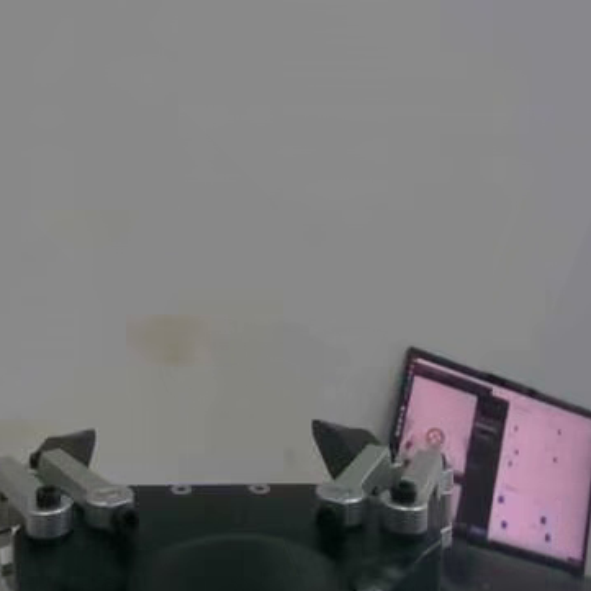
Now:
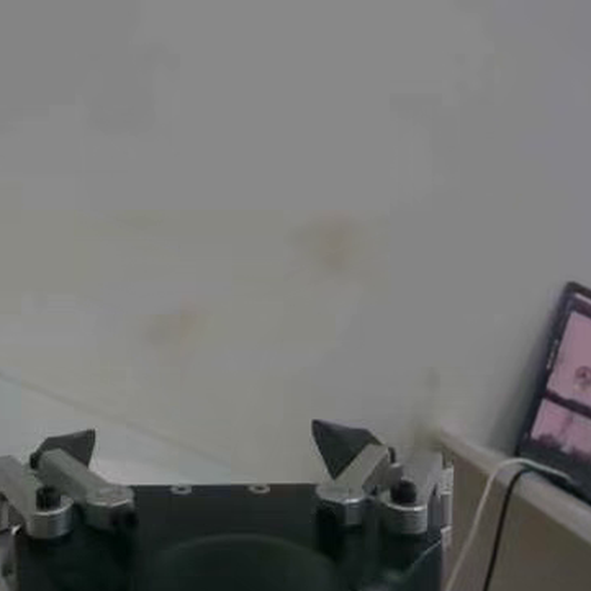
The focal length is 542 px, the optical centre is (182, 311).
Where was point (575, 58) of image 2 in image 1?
[381, 141]
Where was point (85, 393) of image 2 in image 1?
out of view
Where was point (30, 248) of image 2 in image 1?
out of view
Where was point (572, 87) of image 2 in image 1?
[383, 167]
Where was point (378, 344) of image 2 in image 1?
[228, 430]
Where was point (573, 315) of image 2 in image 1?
[416, 379]
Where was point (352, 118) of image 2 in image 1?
[174, 214]
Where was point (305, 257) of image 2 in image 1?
[142, 353]
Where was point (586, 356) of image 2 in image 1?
[433, 418]
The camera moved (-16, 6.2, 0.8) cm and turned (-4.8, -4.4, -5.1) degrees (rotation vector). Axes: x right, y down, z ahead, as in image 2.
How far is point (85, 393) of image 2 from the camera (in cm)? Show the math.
Same point in image 1: out of view, so can't triangulate
Depth by eye ≈ 68.6 cm
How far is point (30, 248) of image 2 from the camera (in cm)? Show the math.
Same point in image 1: out of view, so can't triangulate
Depth by eye ≈ 65.6 cm
